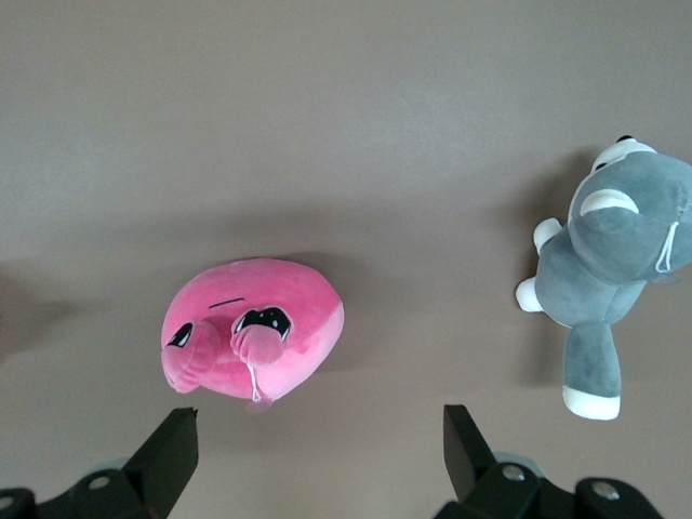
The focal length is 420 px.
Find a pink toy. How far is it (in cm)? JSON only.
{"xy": [253, 324], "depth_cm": 33.5}
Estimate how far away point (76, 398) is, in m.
0.55
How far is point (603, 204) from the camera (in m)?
0.33
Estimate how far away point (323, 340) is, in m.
0.42
